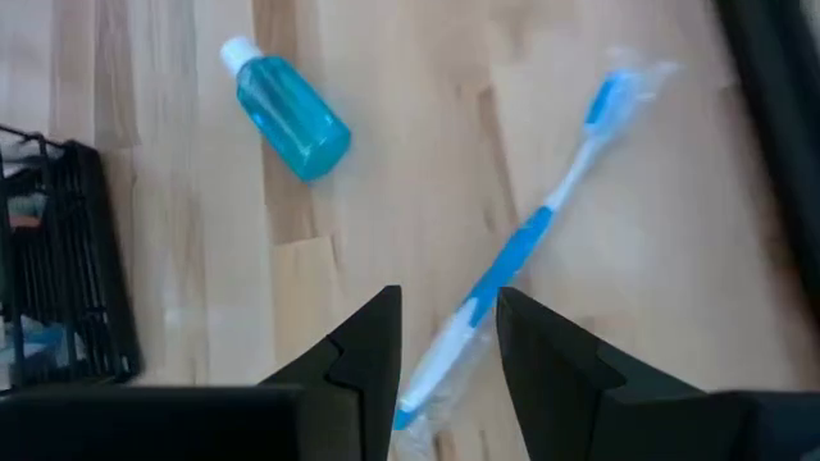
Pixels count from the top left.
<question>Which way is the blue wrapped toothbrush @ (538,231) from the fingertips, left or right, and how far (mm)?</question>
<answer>right 45</answer>
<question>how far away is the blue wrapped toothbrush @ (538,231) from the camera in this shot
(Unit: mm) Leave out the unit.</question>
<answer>179</answer>
